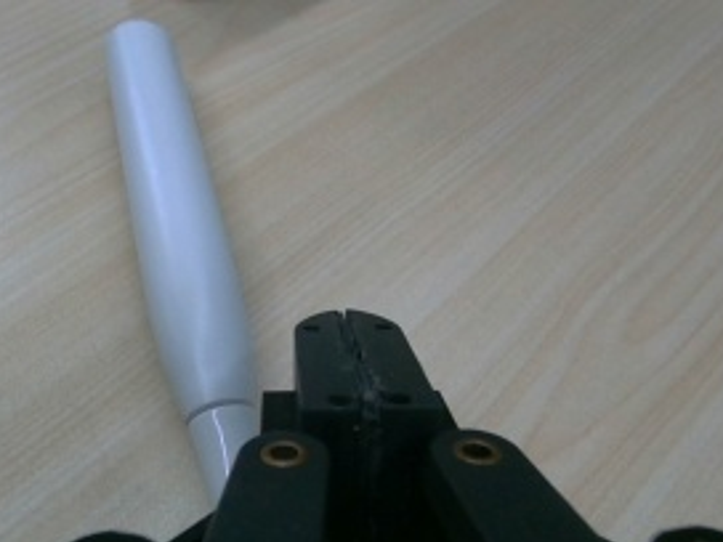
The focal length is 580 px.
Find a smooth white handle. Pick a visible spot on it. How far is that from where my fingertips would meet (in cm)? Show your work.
Where the fingertips would meet: pixel (347, 357), depth ≈ 11.4 cm
Smooth white handle: pixel (192, 296), depth ≈ 15.1 cm
Ahead = object depth - fingertip depth = 15.1 - 11.4 = 3.7 cm
Right of the fingertips ≈ -3.7 cm
Down from the fingertips ≈ -1.3 cm
Total distance = √(ahead² + right² + down²) = √(3.7² + (-3.7)² + (-1.3)²) = 5.4 cm
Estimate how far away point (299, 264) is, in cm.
17.4
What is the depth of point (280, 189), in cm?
19.1
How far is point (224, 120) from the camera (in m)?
0.21
